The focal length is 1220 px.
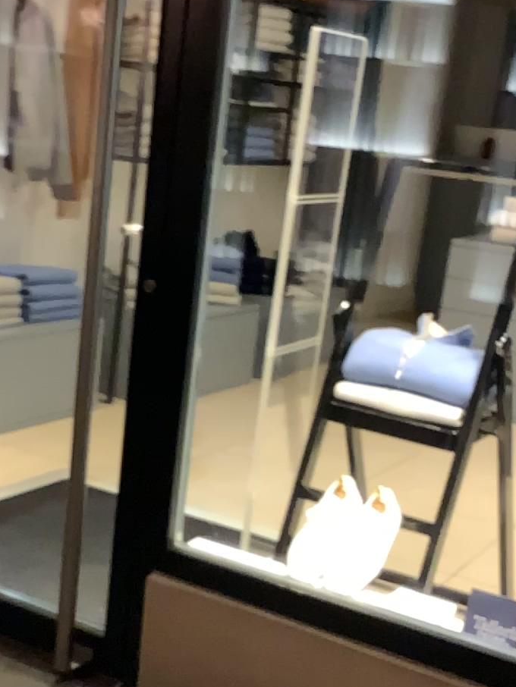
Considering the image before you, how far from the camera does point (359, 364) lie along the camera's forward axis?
2.97 metres

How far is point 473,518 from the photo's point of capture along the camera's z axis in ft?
15.0

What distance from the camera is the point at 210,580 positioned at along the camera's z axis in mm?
2681

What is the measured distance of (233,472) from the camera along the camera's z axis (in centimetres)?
477

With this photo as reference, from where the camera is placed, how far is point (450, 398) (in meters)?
2.90

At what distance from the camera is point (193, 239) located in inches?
102
